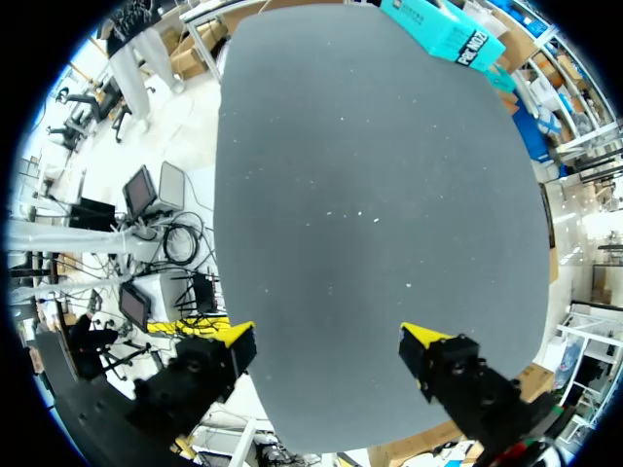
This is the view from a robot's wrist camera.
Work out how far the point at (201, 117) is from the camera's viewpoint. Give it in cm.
98.6 cm
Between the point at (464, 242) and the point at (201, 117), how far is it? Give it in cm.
156.5 cm
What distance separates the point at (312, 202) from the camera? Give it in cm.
25.7 cm
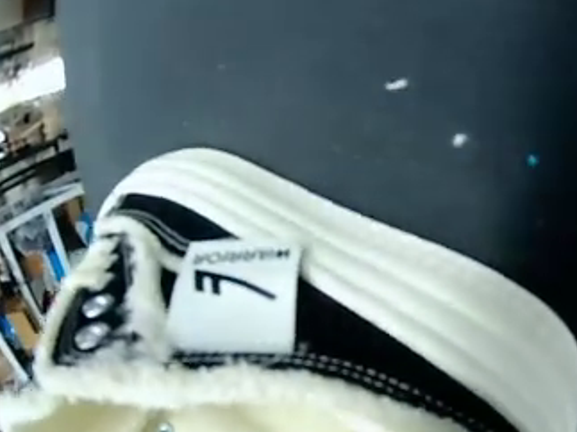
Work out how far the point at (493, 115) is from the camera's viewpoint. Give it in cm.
8.0 cm
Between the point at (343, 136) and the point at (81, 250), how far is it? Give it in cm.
289.8 cm
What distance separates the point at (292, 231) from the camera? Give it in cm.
11.6 cm
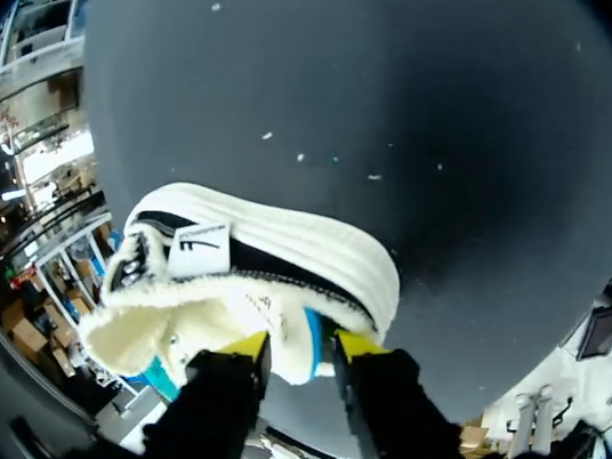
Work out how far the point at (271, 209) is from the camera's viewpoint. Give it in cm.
14.3 cm
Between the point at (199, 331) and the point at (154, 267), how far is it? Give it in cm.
6.4 cm
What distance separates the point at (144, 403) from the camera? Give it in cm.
264.8 cm
